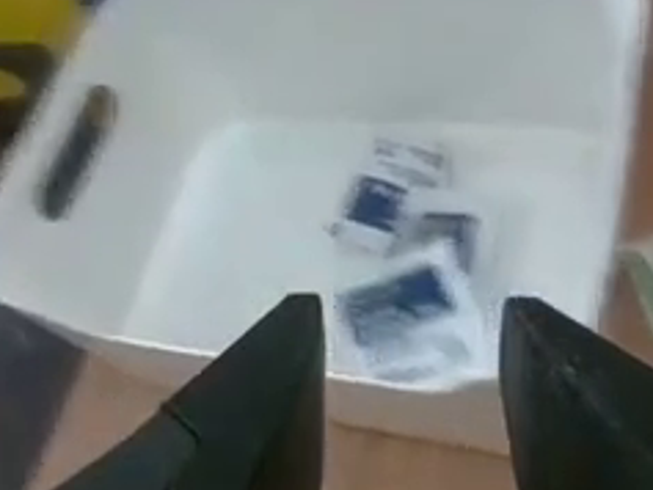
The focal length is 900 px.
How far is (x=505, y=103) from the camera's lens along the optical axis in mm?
322

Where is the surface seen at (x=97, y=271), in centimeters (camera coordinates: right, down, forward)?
(-8.4, 0.9, 32.9)

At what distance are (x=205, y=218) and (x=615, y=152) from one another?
0.179 meters

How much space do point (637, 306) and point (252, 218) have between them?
0.147m

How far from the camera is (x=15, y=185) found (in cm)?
29.5

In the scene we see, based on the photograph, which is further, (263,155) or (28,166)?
(263,155)

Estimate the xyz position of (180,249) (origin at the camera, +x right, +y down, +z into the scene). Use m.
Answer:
(-0.058, 0.001, 0.355)

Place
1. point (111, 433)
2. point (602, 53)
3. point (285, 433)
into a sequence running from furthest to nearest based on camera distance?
point (111, 433) → point (602, 53) → point (285, 433)

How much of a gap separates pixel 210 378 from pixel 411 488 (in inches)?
8.31

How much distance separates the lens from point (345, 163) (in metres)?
0.346

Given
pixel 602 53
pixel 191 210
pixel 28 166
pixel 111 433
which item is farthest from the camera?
pixel 191 210

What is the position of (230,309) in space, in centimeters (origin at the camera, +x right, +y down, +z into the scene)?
(-3.5, 2.3, 32.9)

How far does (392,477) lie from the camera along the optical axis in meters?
0.283

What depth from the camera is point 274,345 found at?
0.090 m

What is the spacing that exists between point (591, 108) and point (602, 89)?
1.3 centimetres

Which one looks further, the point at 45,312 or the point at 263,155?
the point at 263,155

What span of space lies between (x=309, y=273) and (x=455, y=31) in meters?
0.100

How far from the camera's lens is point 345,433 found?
0.970 feet

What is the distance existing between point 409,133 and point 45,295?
5.77 inches

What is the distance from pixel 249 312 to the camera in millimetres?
325

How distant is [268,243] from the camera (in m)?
0.339

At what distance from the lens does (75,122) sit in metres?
0.318

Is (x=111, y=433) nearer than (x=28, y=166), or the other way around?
(x=28, y=166)
